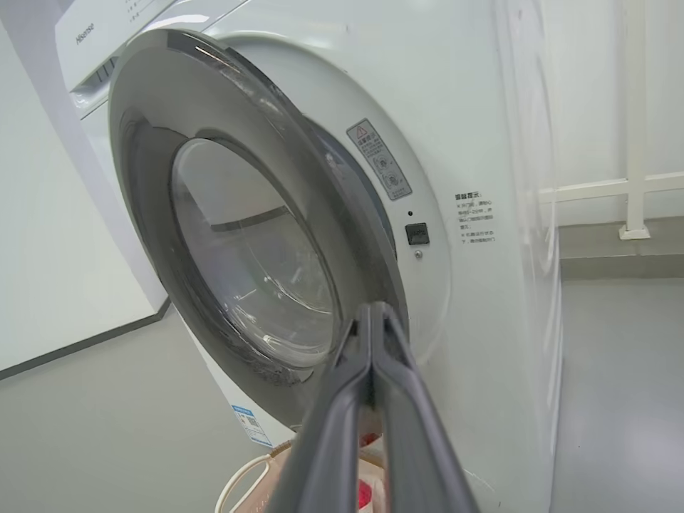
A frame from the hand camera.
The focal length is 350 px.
(1) I want to know how far the spot at pixel <668, 422> is from the camera. Roughly is fine.
Solution: The z-distance from the camera to the spot at pixel <668, 422> is 55 centimeters.
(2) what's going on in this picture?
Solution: a gripper is reaching toward the partly open round door of a white front-loading washing machine, with a basket or bag below it.
(3) delta depth the spot at pixel <13, 330> vs the white washing machine near <494, 128>? Roughly is fine.
Solution: The range offset of the spot at pixel <13, 330> beyond the white washing machine near <494, 128> is 111 centimeters.
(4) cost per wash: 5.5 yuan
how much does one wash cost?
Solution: 5.5 yuan
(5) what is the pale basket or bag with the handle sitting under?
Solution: the washing machine's round door
(6) How far does the spot at pixel <435, 281> lie from the point of view of this shot? Roughly is fine.
Solution: The spot at pixel <435, 281> appears at a camera distance of 37 centimeters.
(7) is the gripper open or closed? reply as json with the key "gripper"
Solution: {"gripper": "closed"}
